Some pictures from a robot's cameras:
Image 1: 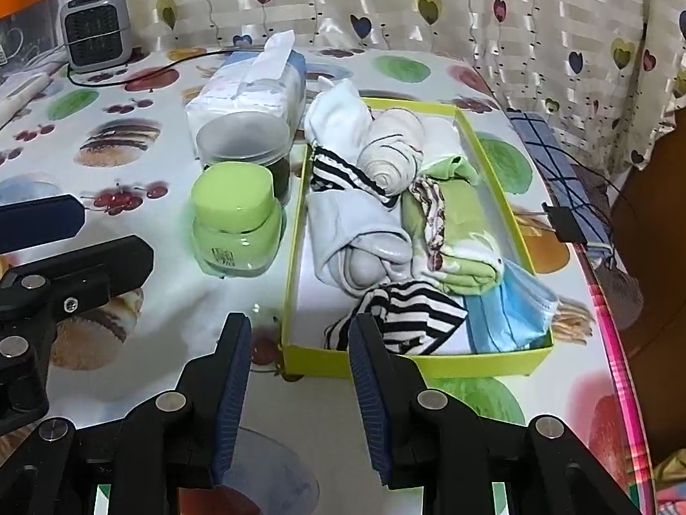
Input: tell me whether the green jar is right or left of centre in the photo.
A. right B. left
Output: B
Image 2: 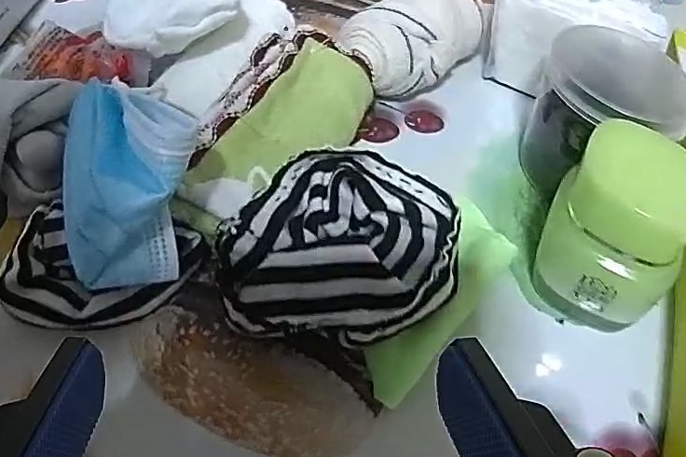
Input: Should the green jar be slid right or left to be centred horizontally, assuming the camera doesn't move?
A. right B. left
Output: B
